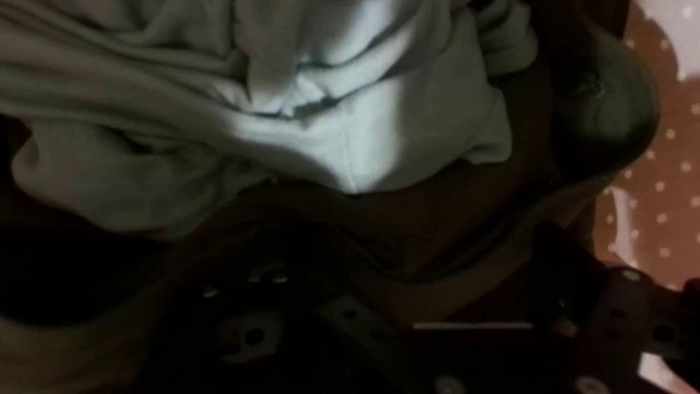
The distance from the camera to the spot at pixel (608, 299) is 0.098 meters.
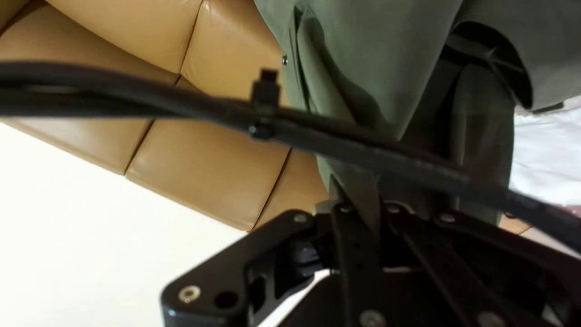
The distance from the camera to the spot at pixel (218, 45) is 1.093 meters.
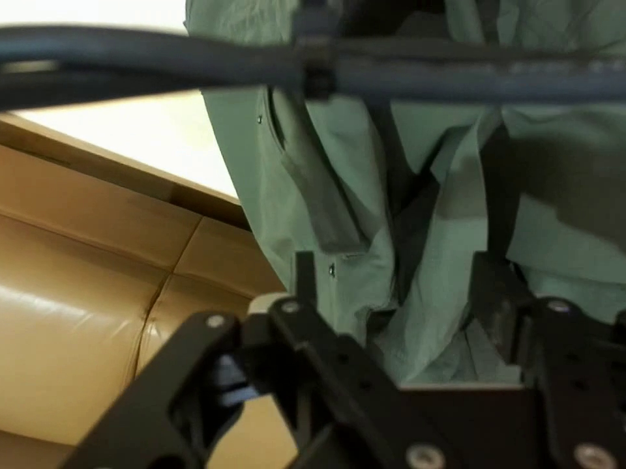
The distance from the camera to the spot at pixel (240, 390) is 0.117 meters.
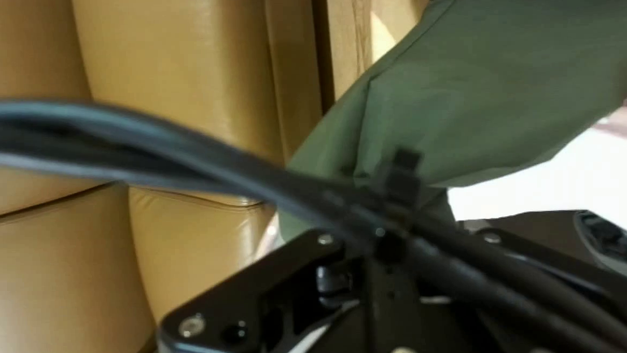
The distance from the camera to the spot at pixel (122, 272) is 1.121 meters.
